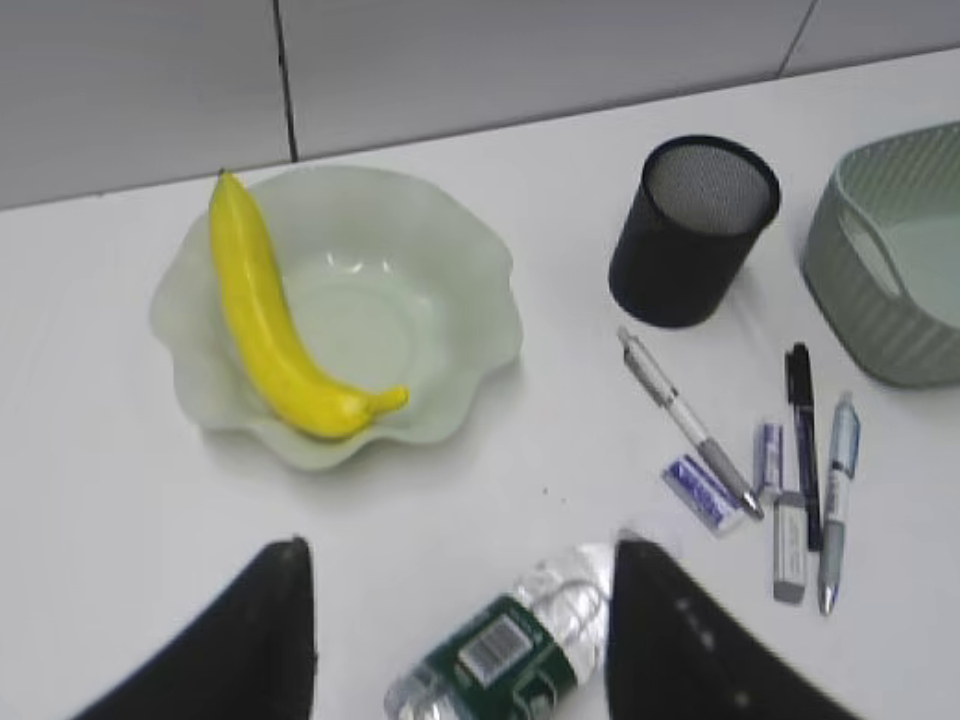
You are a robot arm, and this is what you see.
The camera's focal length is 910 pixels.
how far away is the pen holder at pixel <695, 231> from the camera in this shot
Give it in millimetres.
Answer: I'd say 519 mm.
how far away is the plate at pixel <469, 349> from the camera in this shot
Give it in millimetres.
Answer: I'd say 553 mm.
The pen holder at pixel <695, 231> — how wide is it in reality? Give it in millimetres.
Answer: Around 73 mm across.
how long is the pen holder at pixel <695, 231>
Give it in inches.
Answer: Around 4.8 in, longest side.
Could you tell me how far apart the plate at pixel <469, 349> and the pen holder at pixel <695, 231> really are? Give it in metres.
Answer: ~0.148 m
